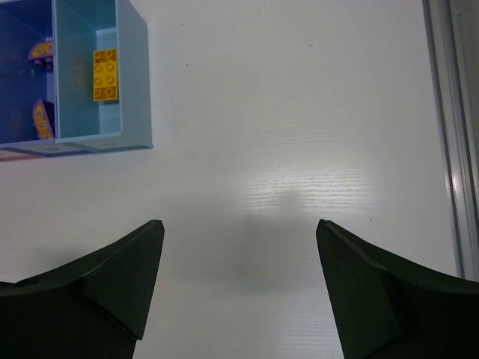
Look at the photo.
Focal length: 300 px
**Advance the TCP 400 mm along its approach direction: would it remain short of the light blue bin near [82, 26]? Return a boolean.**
false

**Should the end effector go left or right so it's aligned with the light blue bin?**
Left for the light blue bin.

